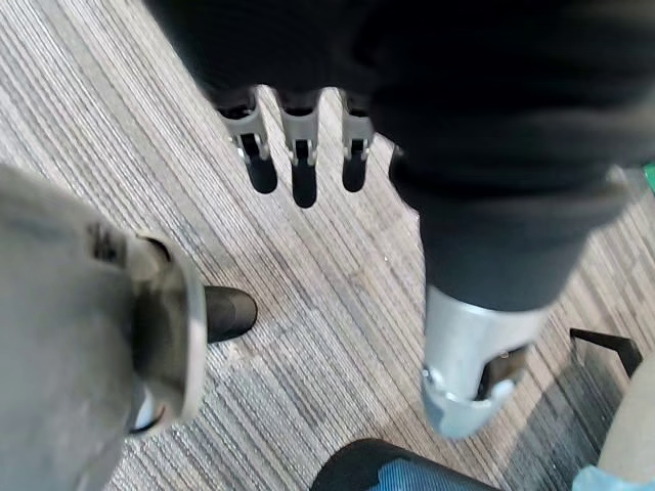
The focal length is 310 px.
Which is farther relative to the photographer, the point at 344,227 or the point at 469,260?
the point at 344,227

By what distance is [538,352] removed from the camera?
59.7 cm

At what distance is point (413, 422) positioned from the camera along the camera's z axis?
0.450 m

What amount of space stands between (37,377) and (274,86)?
0.239 feet

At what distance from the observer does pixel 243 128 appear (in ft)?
0.435

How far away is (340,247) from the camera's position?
1.494ft

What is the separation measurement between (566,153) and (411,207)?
2.5 centimetres

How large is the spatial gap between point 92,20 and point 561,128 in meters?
0.535

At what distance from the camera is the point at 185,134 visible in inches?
15.42

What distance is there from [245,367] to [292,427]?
0.094 meters

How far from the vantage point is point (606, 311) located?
73.1 centimetres

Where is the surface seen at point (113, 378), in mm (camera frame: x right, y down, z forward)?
(-50, 28, 69)

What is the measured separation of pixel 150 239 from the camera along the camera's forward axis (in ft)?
0.288

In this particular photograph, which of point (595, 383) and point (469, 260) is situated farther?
point (595, 383)

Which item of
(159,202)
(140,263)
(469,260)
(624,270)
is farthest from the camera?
(624,270)

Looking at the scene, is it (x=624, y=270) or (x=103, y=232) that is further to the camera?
(x=624, y=270)

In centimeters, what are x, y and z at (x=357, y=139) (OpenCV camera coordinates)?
(0.9, -5.0, 13.4)

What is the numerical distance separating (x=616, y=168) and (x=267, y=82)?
2.70 inches

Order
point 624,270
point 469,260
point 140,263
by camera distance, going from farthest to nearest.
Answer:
point 624,270 → point 140,263 → point 469,260

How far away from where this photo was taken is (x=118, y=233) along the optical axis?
0.262 ft

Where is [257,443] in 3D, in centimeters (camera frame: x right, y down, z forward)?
(-9.3, 21.9, 35.9)

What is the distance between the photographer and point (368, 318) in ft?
1.482

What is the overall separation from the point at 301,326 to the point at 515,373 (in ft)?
1.166
